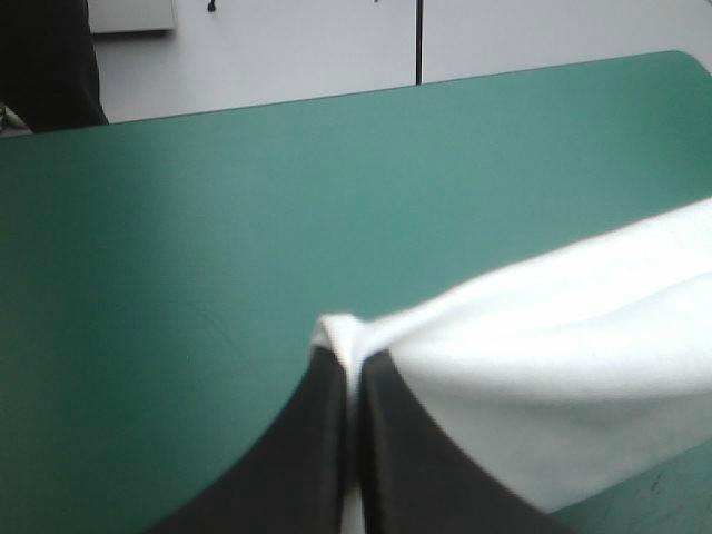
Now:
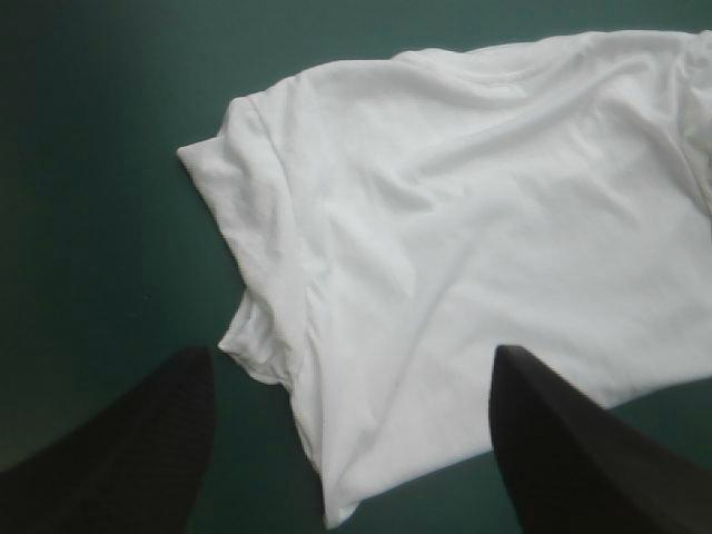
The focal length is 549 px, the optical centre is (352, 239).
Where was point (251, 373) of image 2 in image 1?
out of view
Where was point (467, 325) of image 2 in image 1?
out of view
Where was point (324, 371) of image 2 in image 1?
out of view
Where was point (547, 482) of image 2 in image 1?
on the gripper
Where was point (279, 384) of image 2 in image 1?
out of view
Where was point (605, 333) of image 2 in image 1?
out of view
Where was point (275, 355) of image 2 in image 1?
out of view
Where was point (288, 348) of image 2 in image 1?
out of view
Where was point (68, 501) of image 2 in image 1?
on the gripper
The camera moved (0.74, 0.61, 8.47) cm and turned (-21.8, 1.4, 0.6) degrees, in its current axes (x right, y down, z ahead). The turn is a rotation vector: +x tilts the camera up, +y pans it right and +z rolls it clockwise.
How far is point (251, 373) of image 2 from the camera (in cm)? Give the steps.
Match in image 1: out of view, so can't triangulate
Depth ≈ 36.1 cm
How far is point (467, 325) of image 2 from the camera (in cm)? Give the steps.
Match in image 1: out of view, so can't triangulate
Depth ≈ 38.6 cm
